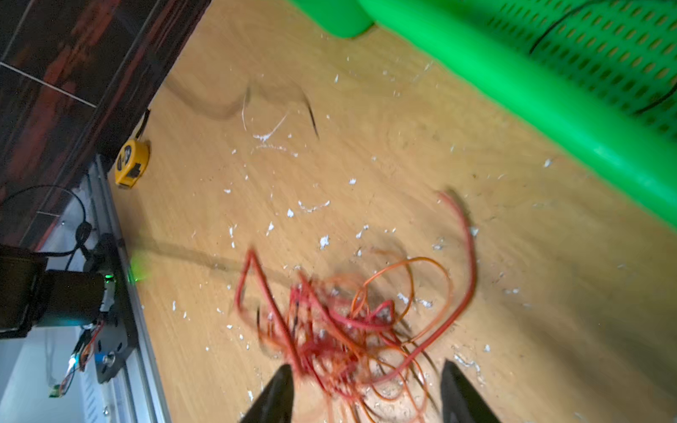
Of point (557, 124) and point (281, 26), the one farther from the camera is point (281, 26).
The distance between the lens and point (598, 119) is 72 mm.
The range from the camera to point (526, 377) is 142 mm.
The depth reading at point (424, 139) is 211 mm.
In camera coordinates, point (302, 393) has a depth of 217 mm.
